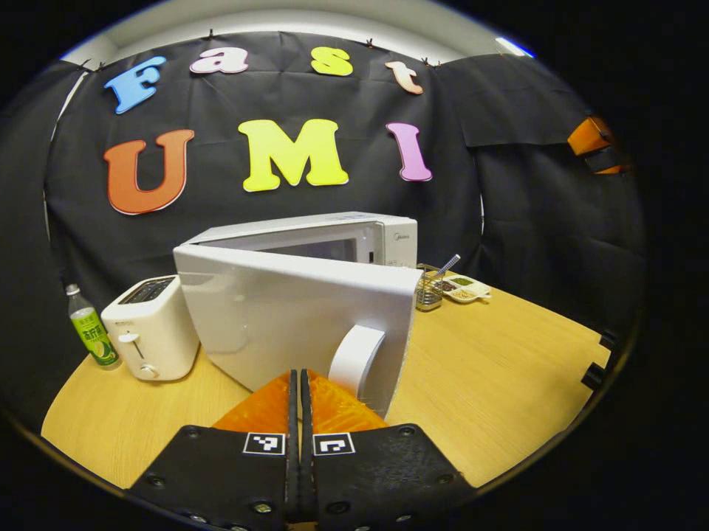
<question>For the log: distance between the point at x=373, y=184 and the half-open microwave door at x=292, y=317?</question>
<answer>72.8 cm</answer>
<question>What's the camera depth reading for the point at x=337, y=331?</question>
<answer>14.8 cm</answer>
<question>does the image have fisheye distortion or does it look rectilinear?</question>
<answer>It has strong fisheye distortion, with dark rounded edges around the view.</answer>
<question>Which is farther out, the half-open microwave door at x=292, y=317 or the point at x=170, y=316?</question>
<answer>The point at x=170, y=316</answer>
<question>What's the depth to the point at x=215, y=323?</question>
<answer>23.3 cm</answer>
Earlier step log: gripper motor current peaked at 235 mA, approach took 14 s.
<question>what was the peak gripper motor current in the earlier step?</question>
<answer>The gripper motor current peaked at 235 mA.</answer>
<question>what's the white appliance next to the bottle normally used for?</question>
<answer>It's a toaster, normally used for browning slices of bread.</answer>
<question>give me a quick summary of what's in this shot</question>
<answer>A gripper faces a white microwave with its door ajar on a wooden table, with a toaster and a green-labelled bottle to the left, a few small items to the right, and colourful letters spelling "Fast UMI" on a black curtain behind.</answer>
